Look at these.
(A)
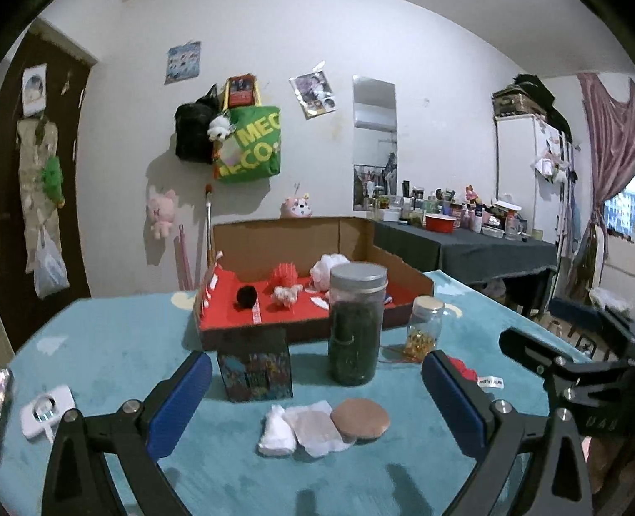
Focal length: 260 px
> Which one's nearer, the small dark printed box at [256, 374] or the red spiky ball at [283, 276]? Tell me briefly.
Going with the small dark printed box.
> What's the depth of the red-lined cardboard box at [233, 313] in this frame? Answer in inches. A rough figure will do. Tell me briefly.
It's roughly 16 in from the lens.
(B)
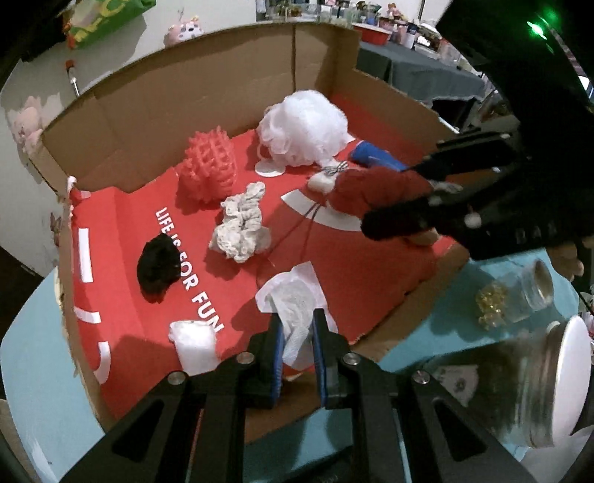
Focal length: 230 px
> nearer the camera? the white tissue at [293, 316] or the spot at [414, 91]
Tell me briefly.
Should be the white tissue at [293, 316].
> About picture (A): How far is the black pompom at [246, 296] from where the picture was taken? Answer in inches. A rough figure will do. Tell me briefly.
Approximately 16 in.
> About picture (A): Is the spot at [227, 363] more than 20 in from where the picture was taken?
nope
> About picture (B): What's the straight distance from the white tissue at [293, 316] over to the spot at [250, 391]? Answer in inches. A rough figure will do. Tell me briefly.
Around 2 in, point to point.
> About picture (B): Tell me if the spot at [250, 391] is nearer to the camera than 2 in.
nope
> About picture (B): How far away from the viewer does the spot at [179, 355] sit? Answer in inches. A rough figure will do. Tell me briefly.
Depth: 5 in.
